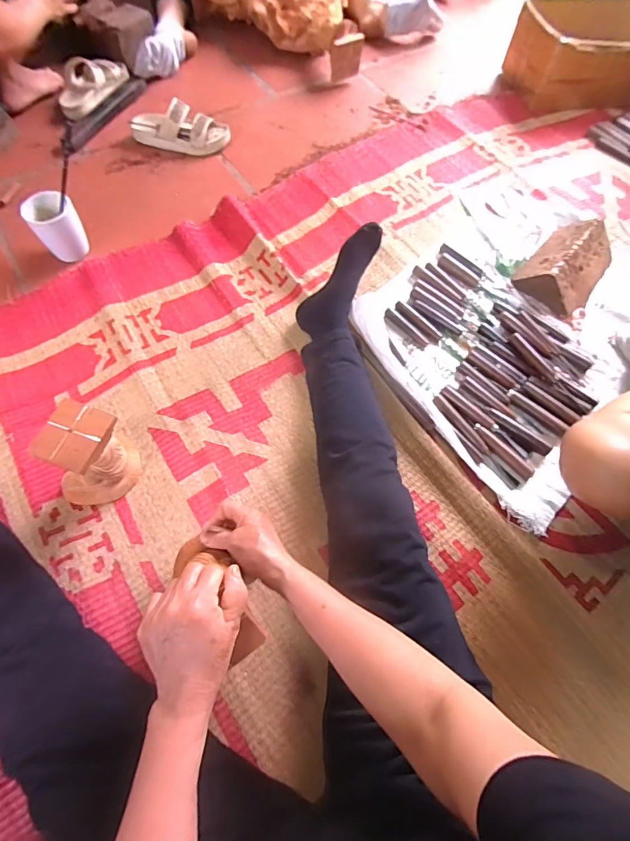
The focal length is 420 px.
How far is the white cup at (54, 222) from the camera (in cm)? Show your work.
Opposite edges: (34, 193), (83, 259)
Actual size ~ 15.9 cm
Apparent size = sqrt((83 - 34)**2 + (259 - 193)**2) = 82 px
Distance from the camera = focal length * actual size / apparent size = 420 * 15.9 / 82 = 81.4 cm
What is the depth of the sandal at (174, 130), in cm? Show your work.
Opposite edges: (133, 117), (229, 142)
Actual size ~ 23.3 cm
Apparent size = sqrt((229 - 133)**2 + (142 - 117)**2) = 99 px
Distance from the camera = focal length * actual size / apparent size = 420 * 23.3 / 99 = 98.8 cm
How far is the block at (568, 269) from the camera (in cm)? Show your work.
Opposite edges: (602, 220), (527, 295)
Actual size ~ 21.1 cm
Apparent size = sqrt((602 - 527)**2 + (295 - 220)**2) = 106 px
Distance from the camera = focal length * actual size / apparent size = 420 * 21.1 / 106 = 83.6 cm
